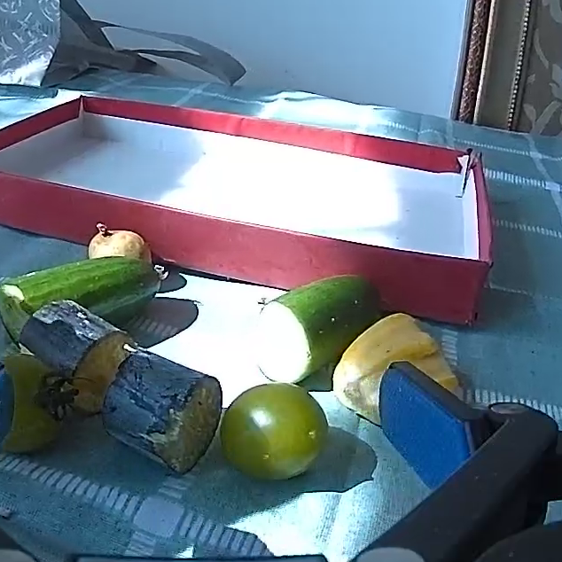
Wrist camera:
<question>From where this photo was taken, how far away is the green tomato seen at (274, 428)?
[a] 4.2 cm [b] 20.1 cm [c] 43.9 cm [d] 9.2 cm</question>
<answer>b</answer>
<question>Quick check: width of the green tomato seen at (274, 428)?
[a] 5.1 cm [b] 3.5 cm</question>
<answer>b</answer>
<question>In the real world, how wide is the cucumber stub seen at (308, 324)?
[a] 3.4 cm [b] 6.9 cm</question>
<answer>a</answer>
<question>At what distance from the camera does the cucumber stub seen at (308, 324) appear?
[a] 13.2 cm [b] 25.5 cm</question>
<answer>b</answer>
